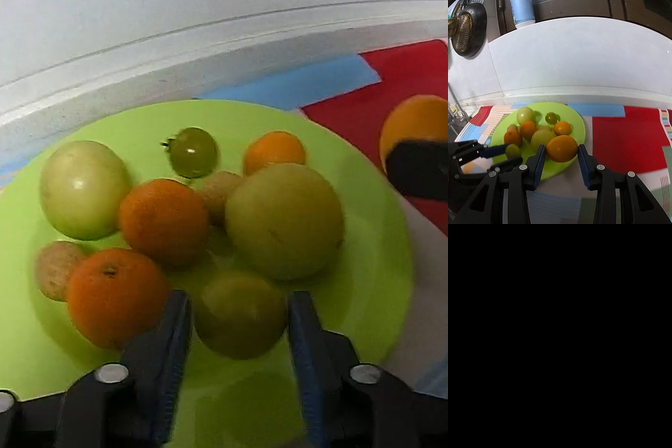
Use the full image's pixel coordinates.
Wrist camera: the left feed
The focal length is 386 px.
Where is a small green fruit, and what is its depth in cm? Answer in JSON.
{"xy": [239, 311], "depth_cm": 10.8}
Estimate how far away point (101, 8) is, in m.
0.21
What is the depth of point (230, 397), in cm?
12.6
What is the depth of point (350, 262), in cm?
16.7
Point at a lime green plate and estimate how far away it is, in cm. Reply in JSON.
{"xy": [376, 299], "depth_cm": 14.9}
